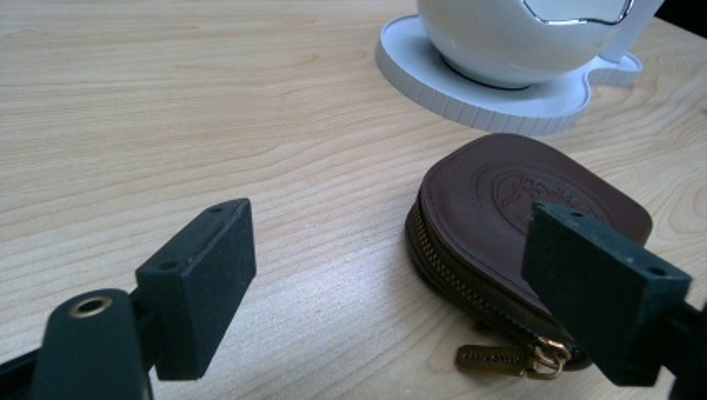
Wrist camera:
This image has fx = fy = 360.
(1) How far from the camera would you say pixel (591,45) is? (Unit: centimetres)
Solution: 21.6
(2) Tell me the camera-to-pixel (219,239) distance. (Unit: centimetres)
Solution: 7.6
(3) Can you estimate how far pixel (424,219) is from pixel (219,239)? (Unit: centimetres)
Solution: 8.4
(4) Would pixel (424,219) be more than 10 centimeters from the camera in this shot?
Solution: Yes.
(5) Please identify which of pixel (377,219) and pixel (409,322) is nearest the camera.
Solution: pixel (409,322)
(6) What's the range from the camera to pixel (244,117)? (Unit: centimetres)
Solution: 20.8
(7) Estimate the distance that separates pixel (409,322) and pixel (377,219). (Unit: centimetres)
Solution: 5.2
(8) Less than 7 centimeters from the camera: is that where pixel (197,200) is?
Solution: No.
